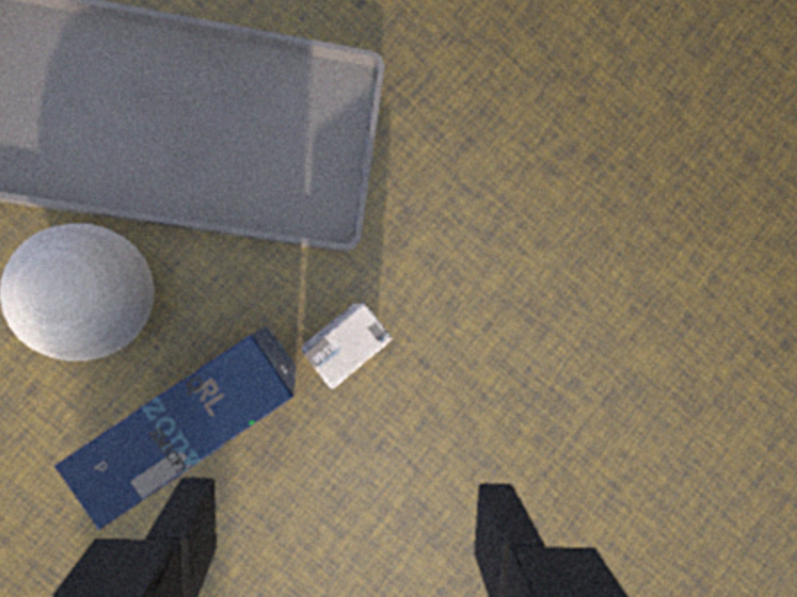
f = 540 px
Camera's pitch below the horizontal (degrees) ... 79
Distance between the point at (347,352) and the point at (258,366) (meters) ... 0.067
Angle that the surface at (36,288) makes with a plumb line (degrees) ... 80
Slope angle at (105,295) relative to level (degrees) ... 39
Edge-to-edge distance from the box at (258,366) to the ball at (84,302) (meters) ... 0.030
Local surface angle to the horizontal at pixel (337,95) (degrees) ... 0
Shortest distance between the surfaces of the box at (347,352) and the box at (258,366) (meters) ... 0.009
